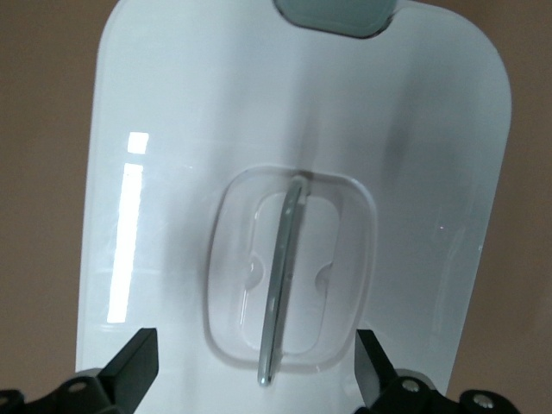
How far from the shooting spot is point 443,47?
0.645 feet

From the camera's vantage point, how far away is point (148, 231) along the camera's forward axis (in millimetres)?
198

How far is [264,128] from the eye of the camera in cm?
19.6

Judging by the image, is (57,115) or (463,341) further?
(463,341)

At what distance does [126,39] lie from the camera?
183 mm

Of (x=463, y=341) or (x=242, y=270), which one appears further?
(x=463, y=341)

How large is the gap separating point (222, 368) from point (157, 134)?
0.15m

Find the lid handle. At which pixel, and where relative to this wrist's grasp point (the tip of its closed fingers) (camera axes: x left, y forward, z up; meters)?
(280,294), offset (-0.012, 0.041, 0.011)

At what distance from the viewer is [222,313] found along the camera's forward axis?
20.8 cm

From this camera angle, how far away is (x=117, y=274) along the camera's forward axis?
0.655 ft

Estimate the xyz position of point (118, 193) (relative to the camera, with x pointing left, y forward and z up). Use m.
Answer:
(0.093, 0.194, 0.010)

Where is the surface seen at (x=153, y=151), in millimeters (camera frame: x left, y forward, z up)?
(73, 193, 34)

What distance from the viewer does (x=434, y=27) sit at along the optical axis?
0.637 ft

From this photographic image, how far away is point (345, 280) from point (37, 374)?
343mm

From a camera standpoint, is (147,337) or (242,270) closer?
(147,337)

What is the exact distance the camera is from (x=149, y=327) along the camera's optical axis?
0.20 metres

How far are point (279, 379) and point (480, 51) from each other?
24.0cm

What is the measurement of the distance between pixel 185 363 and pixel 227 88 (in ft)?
0.56
